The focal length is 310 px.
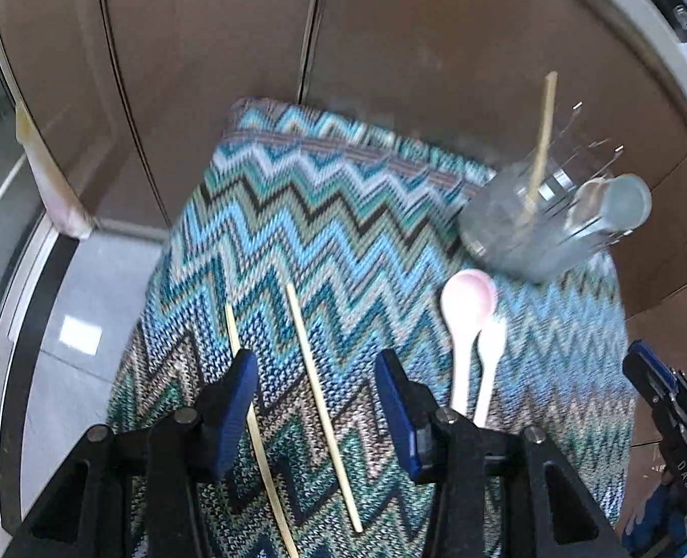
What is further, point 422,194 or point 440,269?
point 422,194

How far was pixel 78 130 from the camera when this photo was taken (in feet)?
1.11

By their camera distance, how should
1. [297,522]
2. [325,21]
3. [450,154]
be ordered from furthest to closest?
[450,154]
[325,21]
[297,522]

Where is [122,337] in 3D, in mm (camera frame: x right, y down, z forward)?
(-521, 142, 592)

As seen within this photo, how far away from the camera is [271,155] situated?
28.0 cm

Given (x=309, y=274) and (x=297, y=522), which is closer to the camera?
(x=297, y=522)

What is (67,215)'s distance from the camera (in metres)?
0.56

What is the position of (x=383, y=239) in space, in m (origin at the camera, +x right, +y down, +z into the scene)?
(0.036, -0.035, 0.272)

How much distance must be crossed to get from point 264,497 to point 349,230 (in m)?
0.22

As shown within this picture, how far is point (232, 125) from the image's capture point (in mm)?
292

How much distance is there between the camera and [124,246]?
2.209 feet

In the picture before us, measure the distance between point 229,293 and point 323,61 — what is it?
0.26m

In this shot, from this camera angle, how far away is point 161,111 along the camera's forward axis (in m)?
0.33

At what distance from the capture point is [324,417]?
20.0 cm

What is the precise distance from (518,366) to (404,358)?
0.410 ft

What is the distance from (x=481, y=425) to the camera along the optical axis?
0.22 meters

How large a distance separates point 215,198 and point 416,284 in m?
0.19

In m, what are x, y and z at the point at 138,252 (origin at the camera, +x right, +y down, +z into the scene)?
(-0.532, -0.069, 0.679)

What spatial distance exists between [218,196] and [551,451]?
0.907ft

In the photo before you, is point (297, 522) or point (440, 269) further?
point (440, 269)

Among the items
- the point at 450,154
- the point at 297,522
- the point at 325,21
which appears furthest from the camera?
the point at 450,154

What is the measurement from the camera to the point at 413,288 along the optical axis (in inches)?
10.20

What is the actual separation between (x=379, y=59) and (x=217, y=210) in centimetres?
22.7
